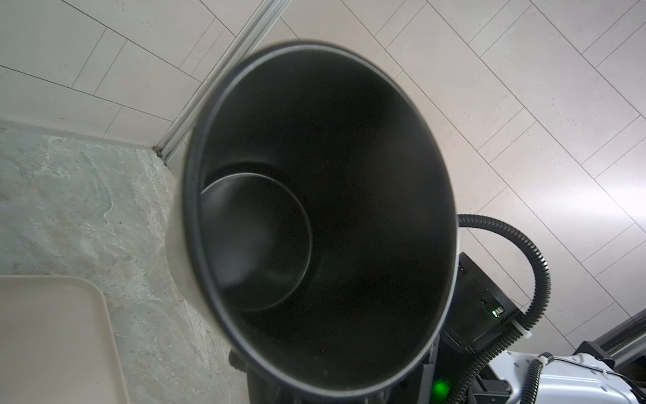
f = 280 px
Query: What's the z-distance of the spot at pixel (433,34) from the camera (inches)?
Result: Approximately 24.7 in
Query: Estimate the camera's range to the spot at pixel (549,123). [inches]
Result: Approximately 23.3 in
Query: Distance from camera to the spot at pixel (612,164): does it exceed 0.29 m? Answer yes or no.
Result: Yes
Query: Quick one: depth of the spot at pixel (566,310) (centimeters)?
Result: Approximately 59.5 cm
